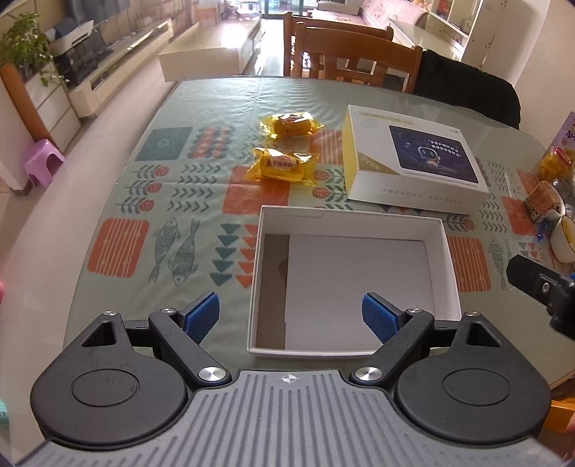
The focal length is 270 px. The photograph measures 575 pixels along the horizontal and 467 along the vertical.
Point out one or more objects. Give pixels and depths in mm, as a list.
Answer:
- shallow open white cardboard box [354, 284]: 313 mm
- lid [413, 162]: 347 mm

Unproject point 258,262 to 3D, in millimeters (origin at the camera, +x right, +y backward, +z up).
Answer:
(-33, -269, -30)

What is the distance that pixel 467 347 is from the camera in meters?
0.063

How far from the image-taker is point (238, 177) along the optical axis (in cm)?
39.9

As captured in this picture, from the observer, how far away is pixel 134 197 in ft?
1.225

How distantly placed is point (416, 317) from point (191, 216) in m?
0.334

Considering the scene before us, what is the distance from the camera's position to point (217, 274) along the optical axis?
0.320 metres

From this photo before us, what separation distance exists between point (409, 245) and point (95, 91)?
7.647ft

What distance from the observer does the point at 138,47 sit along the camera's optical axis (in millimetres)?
1901

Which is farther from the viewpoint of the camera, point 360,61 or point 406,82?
point 360,61

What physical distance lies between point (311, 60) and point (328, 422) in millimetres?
899

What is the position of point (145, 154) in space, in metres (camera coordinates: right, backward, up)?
(-0.265, -0.423, 0.142)

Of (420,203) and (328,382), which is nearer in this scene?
(328,382)

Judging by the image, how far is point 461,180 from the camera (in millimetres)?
339

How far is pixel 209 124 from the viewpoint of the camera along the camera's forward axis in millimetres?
466

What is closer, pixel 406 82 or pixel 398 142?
pixel 398 142

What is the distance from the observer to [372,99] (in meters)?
0.543

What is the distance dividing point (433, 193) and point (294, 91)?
375mm
